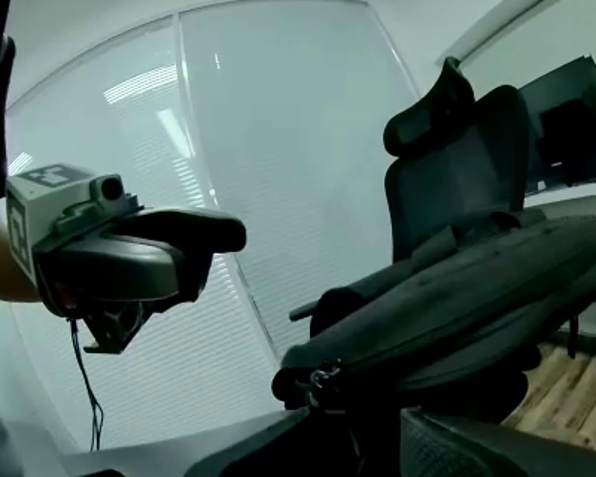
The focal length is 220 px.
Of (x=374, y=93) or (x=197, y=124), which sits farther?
(x=374, y=93)

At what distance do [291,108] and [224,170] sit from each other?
447mm

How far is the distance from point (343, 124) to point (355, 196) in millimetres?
388

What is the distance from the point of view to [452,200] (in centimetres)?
47.1

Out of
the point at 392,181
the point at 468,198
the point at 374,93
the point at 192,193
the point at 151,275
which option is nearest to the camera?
the point at 151,275

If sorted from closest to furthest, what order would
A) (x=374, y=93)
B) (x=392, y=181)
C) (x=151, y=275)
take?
(x=151, y=275) → (x=392, y=181) → (x=374, y=93)

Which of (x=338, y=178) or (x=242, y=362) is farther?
(x=338, y=178)

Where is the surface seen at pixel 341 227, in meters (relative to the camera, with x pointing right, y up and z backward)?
(0.198, 0.055, -1.030)

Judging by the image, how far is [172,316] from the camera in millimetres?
872

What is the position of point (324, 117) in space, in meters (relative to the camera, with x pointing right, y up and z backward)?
(0.110, 0.613, -1.114)

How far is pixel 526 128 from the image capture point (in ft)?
0.915

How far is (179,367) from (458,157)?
1.201 meters

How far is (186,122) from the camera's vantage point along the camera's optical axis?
102.1 centimetres

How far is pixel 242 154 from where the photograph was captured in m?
1.027

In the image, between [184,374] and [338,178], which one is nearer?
[184,374]

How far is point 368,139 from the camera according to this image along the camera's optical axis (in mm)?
1129

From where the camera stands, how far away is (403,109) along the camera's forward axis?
120.1cm

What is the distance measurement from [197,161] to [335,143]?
63.1 cm

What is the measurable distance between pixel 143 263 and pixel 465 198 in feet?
1.843

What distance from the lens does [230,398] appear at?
81.5 centimetres

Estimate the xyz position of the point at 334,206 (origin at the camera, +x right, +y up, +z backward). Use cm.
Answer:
(16.3, 15.0, -104.1)

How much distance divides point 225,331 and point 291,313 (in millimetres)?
319

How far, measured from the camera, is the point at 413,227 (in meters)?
0.625
